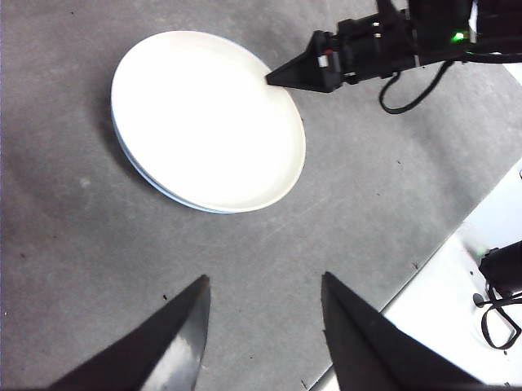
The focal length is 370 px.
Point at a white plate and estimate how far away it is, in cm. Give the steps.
Position in the image: (213, 134)
Opposite edges: (132, 48), (281, 197)
Apparent span = sqrt((281 - 132)^2 + (197 - 48)^2) = 211 px
Actual span ≈ 21.6 cm
Depth = focal length * actual span / apparent span = 370 * 21.6 / 211 = 37.9 cm
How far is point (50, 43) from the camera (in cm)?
41.2
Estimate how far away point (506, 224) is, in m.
0.608
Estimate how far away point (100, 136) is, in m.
0.385
